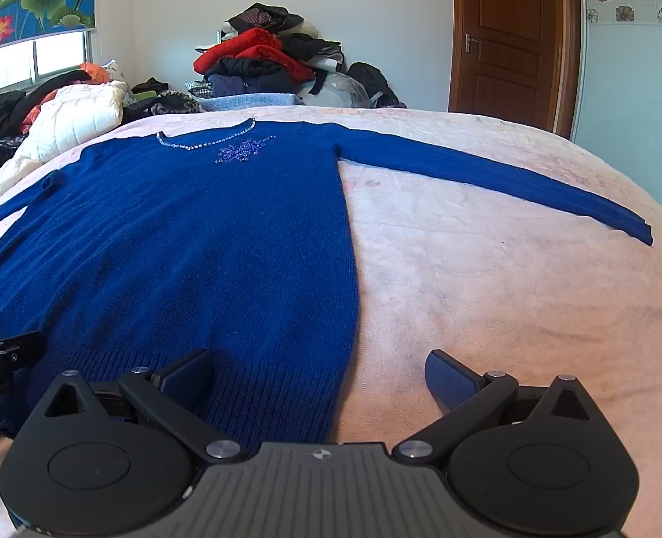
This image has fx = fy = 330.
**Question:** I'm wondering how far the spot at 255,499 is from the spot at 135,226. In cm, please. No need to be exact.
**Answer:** 26 cm

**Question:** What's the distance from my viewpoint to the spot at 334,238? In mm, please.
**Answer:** 223 mm

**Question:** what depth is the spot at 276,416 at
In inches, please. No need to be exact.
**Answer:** 5 in

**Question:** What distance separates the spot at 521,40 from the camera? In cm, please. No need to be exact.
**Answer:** 164 cm

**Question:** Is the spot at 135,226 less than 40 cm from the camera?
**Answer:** yes

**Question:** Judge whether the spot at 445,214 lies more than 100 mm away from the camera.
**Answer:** yes

